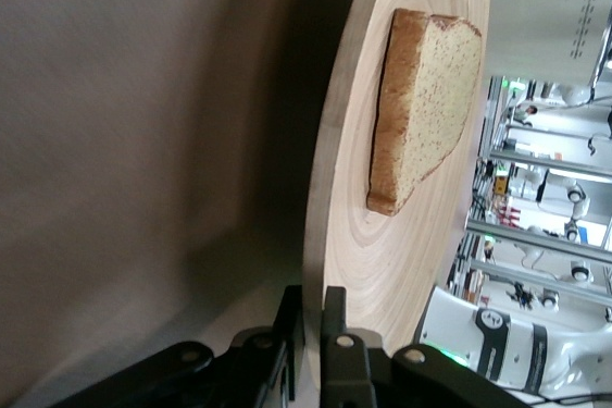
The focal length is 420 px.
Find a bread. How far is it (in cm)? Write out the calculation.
Position in the image: (419, 109)
Edge pixels: (407, 201), (442, 15)
Span in pixels = √((442 - 407)² + (201 - 15)²) = 189 px
Real span ≈ 10.3 cm
Depth = focal length × real span / span in pixels = 420 × 10.3 / 189 = 22.9 cm
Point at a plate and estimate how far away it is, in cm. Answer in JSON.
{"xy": [359, 250], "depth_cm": 23.1}
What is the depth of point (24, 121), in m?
0.080
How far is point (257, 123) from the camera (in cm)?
15.2
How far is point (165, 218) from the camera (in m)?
0.119
